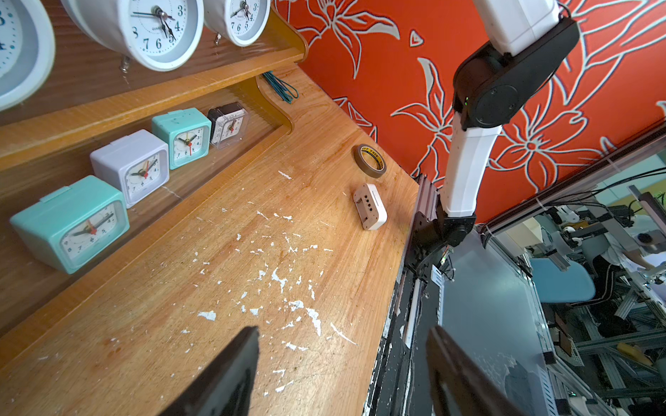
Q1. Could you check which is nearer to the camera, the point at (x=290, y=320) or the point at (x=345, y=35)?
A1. the point at (x=290, y=320)

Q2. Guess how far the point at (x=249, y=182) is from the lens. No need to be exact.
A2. roughly 41 cm

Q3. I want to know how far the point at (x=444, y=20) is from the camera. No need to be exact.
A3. roughly 61 cm

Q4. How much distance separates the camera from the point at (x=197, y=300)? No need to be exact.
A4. roughly 28 cm

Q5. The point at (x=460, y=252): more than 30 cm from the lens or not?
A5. yep

